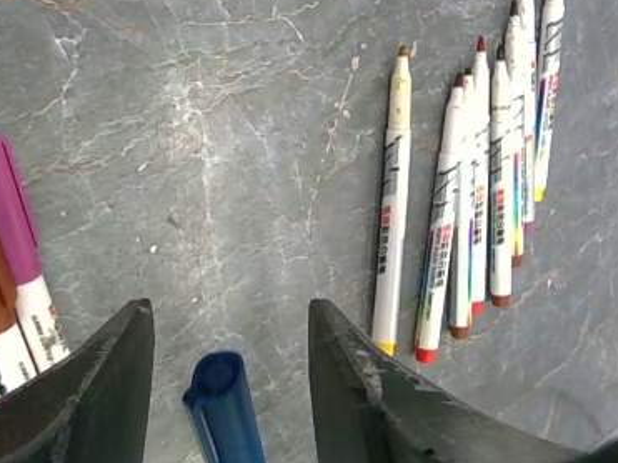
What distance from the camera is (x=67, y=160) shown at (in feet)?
0.590

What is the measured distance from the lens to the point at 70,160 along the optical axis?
18.1 centimetres

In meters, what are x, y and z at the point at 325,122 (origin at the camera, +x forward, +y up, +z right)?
(0.250, 0.042, 0.006)

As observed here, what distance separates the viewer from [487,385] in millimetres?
382

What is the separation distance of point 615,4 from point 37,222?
366mm

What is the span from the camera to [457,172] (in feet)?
0.997

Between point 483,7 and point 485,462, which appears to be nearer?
point 485,462

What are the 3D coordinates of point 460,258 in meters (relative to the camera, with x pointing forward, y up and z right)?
(0.321, -0.013, 0.072)

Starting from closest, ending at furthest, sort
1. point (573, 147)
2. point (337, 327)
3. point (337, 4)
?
point (337, 327), point (337, 4), point (573, 147)

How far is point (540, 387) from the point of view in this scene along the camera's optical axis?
43.1 cm

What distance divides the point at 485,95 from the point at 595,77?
0.428 feet

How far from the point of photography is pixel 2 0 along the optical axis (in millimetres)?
159

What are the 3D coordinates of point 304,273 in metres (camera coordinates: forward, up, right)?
(0.258, -0.017, -0.002)

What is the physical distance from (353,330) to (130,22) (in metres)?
0.119

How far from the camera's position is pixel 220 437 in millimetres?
141

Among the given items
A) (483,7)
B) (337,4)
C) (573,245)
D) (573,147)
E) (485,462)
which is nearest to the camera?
(485,462)

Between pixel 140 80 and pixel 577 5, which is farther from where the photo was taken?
pixel 577 5

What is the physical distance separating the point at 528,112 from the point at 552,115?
22 mm

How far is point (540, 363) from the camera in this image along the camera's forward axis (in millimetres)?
424

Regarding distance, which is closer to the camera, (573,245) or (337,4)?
(337,4)

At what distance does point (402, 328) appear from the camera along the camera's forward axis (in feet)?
1.024

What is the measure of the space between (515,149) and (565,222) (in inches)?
3.89

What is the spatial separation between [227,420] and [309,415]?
0.471 ft
